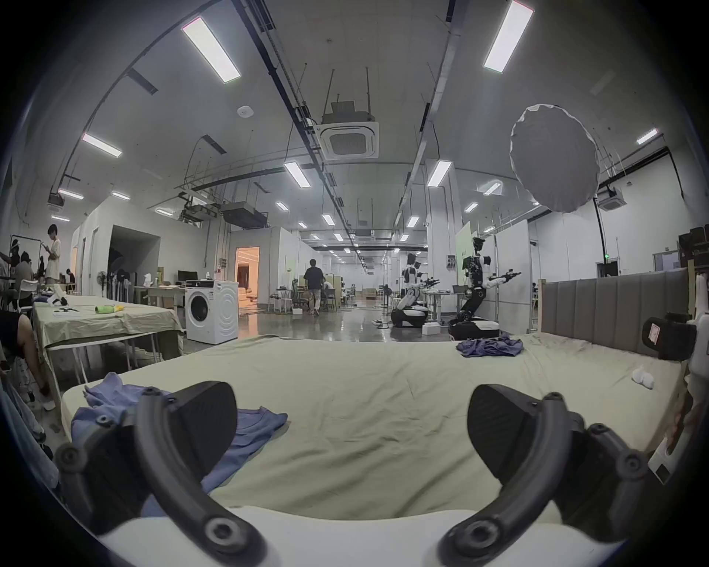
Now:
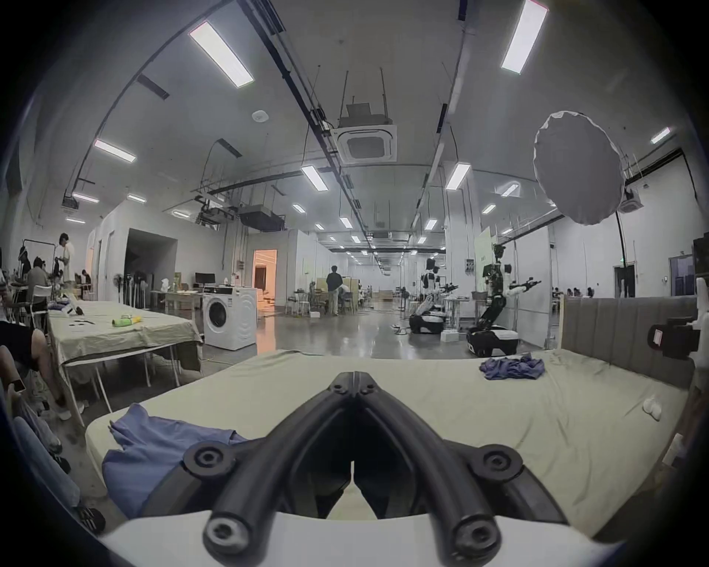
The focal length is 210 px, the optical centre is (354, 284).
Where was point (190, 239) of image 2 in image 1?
[173, 237]
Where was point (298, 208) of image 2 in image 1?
[281, 205]
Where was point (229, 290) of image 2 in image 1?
[211, 283]
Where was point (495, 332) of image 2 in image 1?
[476, 323]
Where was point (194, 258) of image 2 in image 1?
[177, 256]
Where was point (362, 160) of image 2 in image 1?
[344, 156]
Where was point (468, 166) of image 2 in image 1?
[449, 164]
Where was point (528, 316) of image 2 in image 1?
[510, 309]
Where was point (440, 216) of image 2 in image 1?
[422, 214]
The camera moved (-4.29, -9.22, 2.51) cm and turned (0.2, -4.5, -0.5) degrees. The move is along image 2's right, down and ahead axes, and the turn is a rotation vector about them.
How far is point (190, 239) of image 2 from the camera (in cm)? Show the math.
In image 1: (173, 237)
Lens distortion: too large to triangulate
Estimated depth ≈ 554.1 cm
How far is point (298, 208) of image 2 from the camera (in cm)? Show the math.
In image 1: (281, 205)
Lens distortion: too large to triangulate
Estimated depth ≈ 803.4 cm
